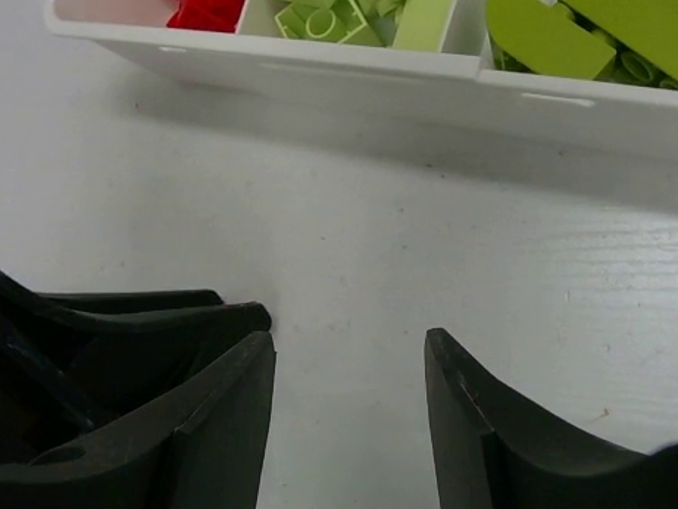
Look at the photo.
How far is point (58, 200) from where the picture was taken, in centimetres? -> I'd estimate 32.7 cm.
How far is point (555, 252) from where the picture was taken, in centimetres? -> I'd estimate 20.5 cm.
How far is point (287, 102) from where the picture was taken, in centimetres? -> I'd estimate 26.9 cm.
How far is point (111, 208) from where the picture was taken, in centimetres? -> I'd estimate 30.7 cm.
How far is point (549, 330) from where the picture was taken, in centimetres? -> I'd estimate 20.1 cm.
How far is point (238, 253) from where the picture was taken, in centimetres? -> I'd estimate 26.7 cm.
